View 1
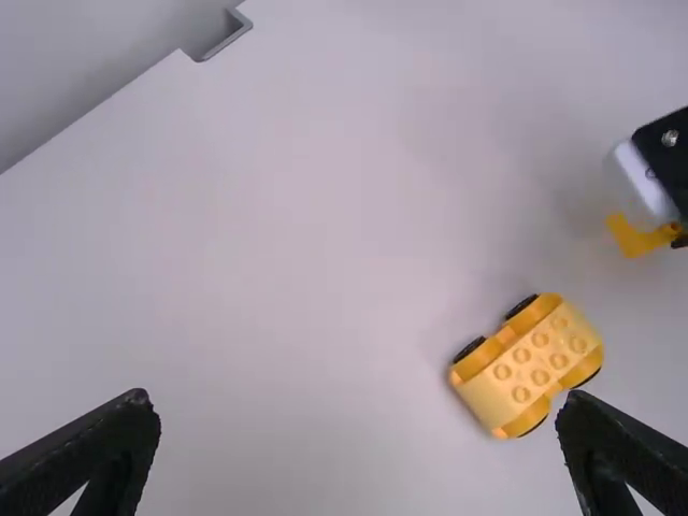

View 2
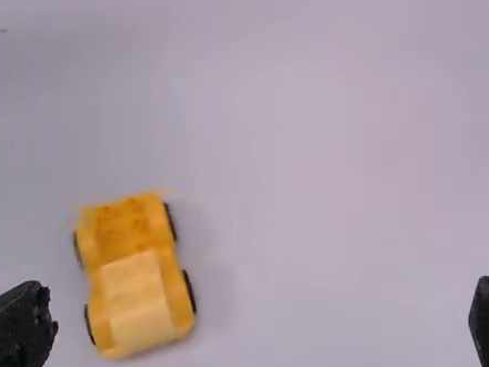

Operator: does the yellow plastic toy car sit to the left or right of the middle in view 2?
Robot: Left.
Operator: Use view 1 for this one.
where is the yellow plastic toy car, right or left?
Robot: Right.
